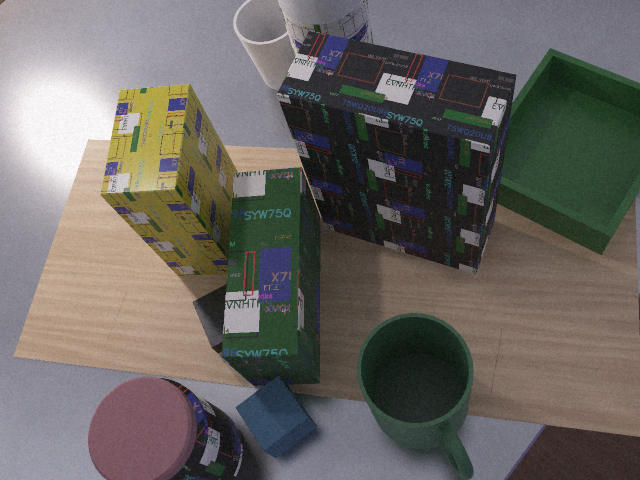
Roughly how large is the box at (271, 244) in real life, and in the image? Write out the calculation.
True span: about 17.6 cm
Edge pixels: (271, 170), (271, 380)
Span in pixels = 380 - 170 = 210 px
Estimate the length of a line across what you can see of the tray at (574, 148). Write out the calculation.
True span: about 15.9 cm
Edge pixels: (538, 223), (612, 72)
Span in pixels = sqrt((612 - 538)^2 + (223 - 72)^2) = 168 px
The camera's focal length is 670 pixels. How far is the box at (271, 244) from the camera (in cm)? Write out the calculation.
Distance from the camera = focal length * true span / span in pixels = 670 * 17.6 / 210 = 56.2 cm
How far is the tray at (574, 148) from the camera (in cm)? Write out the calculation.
Distance from the camera = focal length * true span / span in pixels = 670 * 15.9 / 168 = 63.4 cm
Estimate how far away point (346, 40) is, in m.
0.465
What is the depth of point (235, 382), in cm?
59.8
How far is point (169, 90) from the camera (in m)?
0.535
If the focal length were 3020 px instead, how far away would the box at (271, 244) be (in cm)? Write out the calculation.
Distance from the camera = focal length * true span / span in pixels = 3020 * 17.6 / 210 = 253.1 cm
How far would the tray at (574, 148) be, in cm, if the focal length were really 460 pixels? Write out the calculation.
Distance from the camera = focal length * true span / span in pixels = 460 * 15.9 / 168 = 43.5 cm
